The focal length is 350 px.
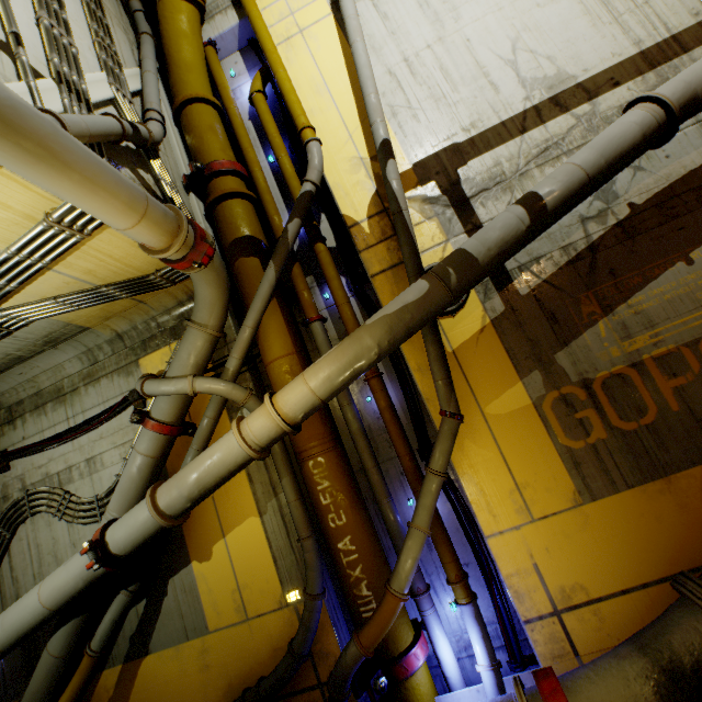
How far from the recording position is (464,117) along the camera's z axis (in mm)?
5605

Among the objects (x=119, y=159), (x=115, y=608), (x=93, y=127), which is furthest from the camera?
(x=115, y=608)

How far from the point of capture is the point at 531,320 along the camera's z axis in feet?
16.3

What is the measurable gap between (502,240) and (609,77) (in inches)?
147

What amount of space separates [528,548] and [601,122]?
6113mm

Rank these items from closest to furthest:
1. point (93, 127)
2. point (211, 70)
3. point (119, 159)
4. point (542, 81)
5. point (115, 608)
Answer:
point (93, 127) → point (119, 159) → point (115, 608) → point (542, 81) → point (211, 70)

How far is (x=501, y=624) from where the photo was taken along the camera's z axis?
188 inches

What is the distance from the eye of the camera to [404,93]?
5.89m

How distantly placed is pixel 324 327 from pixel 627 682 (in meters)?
5.20

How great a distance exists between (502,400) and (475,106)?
183 inches

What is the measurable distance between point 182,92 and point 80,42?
187cm

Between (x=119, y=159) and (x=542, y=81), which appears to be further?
(x=542, y=81)

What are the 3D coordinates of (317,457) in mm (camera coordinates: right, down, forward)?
(-480, 1534, 5035)

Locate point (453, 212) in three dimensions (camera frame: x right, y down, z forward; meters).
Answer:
(1.58, -2.14, 5.42)

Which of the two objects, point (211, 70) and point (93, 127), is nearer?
point (93, 127)

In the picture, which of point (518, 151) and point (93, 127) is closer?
point (93, 127)

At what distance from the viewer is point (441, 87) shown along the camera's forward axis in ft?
18.9

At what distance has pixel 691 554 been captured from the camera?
420 cm

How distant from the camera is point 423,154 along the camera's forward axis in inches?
223

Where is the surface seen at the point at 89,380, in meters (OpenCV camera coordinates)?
(-4.75, 0.53, 6.37)

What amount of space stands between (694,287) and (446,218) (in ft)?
11.0

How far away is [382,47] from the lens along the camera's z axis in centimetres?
611

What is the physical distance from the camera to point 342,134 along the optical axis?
19.8 feet
